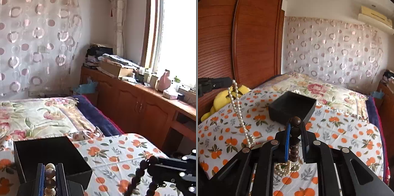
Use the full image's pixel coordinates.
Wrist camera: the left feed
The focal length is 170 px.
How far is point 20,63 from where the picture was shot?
1946 mm

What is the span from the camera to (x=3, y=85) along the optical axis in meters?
1.886

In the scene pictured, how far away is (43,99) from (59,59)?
907mm

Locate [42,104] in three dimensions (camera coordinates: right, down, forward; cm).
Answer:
(-46.1, 4.9, 136.6)

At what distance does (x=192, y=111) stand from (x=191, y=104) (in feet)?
0.965

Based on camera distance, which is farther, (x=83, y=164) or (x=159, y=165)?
(x=83, y=164)

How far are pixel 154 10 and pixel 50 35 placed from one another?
138.2 cm

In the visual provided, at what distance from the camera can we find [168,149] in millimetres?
1556

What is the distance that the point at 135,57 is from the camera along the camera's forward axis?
2.214 metres

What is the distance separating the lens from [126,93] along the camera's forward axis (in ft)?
5.980

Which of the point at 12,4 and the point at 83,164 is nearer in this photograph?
the point at 83,164

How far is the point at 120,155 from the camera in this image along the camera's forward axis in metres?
0.461

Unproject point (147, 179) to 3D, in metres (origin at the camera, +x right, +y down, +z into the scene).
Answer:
(0.136, 0.193, 0.385)

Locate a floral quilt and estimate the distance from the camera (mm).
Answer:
[0,118], 1015 mm

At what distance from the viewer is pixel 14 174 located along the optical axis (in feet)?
0.972

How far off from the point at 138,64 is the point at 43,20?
130.9 cm

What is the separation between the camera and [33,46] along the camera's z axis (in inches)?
77.49
